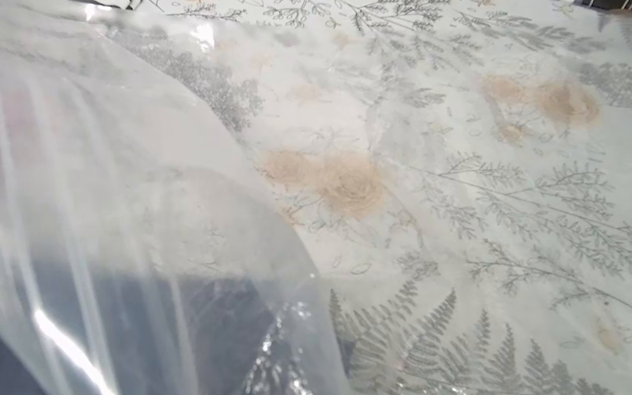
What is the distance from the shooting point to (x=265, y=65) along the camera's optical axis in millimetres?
357

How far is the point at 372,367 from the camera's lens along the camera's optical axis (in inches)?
9.71

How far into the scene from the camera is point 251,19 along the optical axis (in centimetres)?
38.5

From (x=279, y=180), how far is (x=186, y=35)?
14.8cm

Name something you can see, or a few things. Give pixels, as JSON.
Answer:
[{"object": "vacuum bag", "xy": [120, 188]}]

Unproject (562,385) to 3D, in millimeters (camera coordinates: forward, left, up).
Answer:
(263, -117, -89)

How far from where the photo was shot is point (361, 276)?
27.4cm

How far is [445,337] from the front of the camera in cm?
26.4

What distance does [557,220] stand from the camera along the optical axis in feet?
1.058

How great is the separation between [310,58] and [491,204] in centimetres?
15.8

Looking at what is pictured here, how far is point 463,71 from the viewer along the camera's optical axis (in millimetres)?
386

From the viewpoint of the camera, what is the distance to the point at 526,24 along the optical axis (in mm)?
428

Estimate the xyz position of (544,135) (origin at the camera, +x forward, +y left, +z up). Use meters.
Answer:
(0.361, -0.145, 0.036)
